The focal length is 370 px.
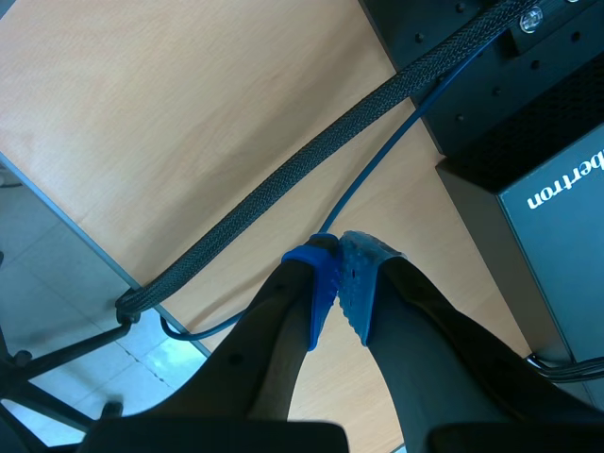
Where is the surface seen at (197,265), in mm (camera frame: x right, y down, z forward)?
(-72, 21, 249)

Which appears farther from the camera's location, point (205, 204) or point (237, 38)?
point (205, 204)

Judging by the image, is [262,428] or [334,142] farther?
[334,142]

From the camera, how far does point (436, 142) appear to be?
0.844ft

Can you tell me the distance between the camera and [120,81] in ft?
0.739

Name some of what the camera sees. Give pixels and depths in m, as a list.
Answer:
- black box (538,141): 0.214 m

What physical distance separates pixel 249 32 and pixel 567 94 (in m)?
0.202

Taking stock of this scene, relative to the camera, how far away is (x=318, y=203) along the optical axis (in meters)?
0.267

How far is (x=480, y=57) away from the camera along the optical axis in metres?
0.235

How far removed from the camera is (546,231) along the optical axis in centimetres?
21.1

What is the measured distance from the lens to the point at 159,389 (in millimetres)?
1133

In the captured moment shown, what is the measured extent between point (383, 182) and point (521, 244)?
3.85 inches

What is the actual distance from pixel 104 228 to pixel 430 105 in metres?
0.237

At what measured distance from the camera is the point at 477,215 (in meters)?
0.248

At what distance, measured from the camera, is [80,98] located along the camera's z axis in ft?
0.741

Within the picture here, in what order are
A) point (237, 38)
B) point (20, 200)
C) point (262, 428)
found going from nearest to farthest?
point (262, 428), point (237, 38), point (20, 200)

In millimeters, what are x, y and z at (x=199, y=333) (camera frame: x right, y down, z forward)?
(-84, 79, 294)

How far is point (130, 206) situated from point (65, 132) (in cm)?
5.9
